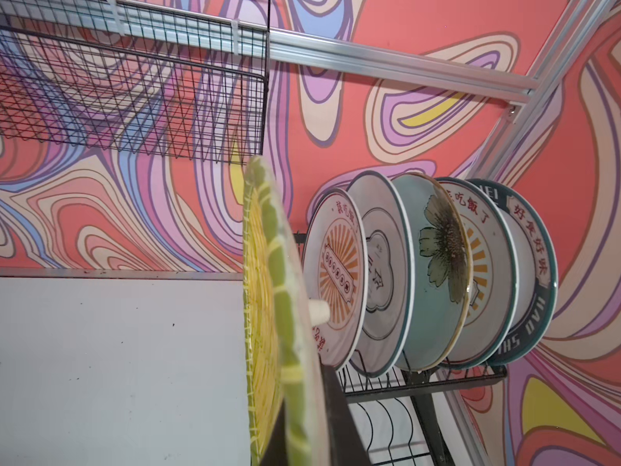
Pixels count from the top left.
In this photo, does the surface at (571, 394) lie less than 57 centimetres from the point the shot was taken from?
yes

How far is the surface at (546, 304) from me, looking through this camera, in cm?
23.0

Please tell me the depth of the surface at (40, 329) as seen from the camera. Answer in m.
0.474

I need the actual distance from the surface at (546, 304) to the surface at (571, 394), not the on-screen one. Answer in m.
0.232

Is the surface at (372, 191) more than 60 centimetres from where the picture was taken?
no

